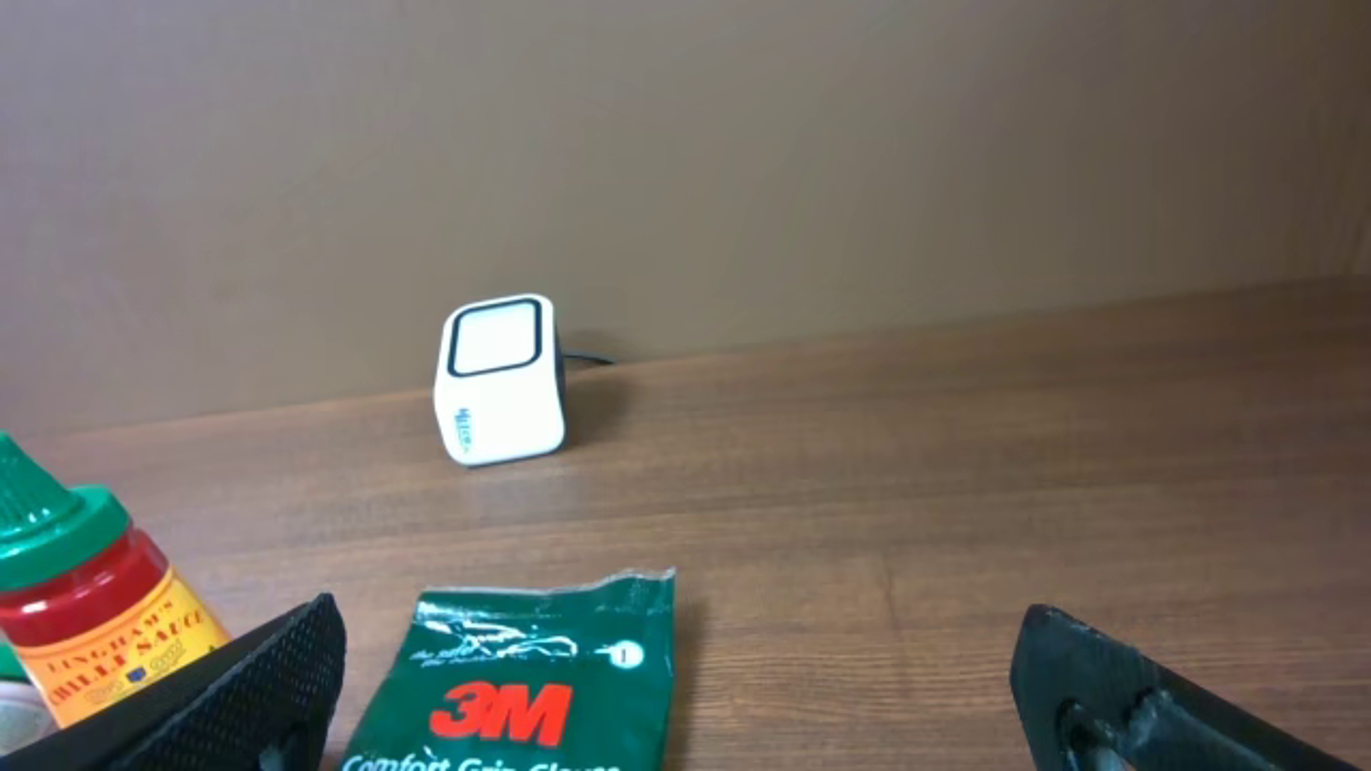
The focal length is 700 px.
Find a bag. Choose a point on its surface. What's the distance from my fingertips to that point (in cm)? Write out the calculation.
Where the fingertips would meet: at (677, 638), depth ≈ 9.5 cm
Bag: at (525, 688), depth ≈ 30.3 cm
Ahead = object depth - fingertip depth = 30.3 - 9.5 = 20.8 cm
Right of the fingertips ≈ -6.7 cm
Down from the fingertips ≈ 9.9 cm
Straight-line distance = √(ahead² + right² + down²) = √(20.8² + (-6.7)² + 9.9²) = 24.0 cm
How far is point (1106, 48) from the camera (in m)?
0.509
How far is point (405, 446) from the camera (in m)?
0.564
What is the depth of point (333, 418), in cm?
63.5
